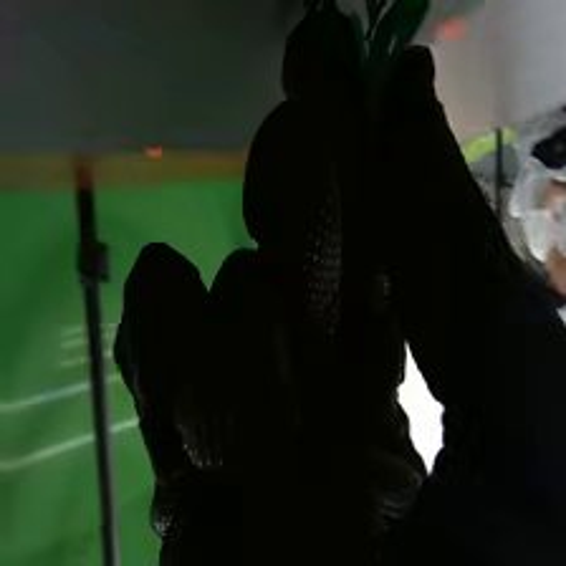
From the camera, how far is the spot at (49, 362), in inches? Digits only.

40.3

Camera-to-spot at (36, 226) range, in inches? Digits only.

39.5

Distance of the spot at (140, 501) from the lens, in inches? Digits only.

46.4

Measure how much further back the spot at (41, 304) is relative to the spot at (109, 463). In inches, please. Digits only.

24.1

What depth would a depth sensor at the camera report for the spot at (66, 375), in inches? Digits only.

41.4

